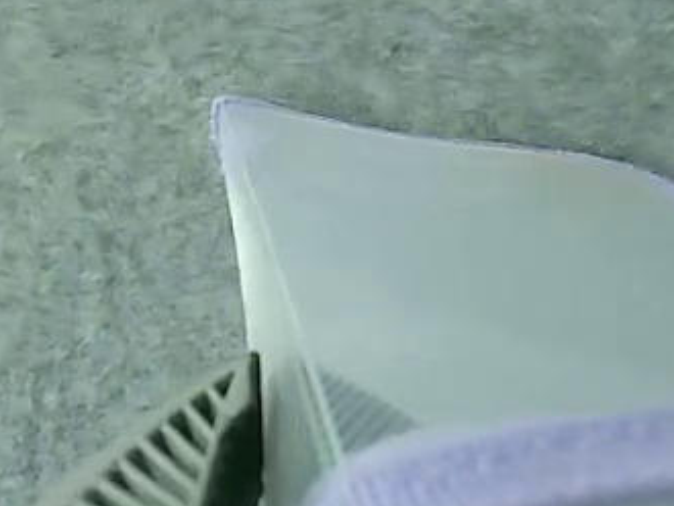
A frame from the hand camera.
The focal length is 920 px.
What distance is the spot at pixel x=27, y=39 from the camera at? Measure in mm. A rough figure will do. Just the number.
328
What distance is the spot at pixel x=462, y=58 from the camera at? Measure in mm. A rough figure will do. Just the number.
320
What distance is the spot at pixel x=605, y=162 from the camera at? Measure in mm. A rough figure will do. Just the number.
305
What distance is the spot at pixel x=78, y=292 from the camera at? Measure in mm. A rough figure will do. Just the number.
295
What distance is the spot at pixel x=344, y=123 from the camera at? Measure in mm. A rough figure will do. Just the number.
312
What distance is the spot at pixel x=603, y=107 from the camera at? Measure in mm. A rough figure will do. Just the number.
312
I'm checking: the spot at pixel x=509, y=221 further than 500 mm from the camera? True or false?
False
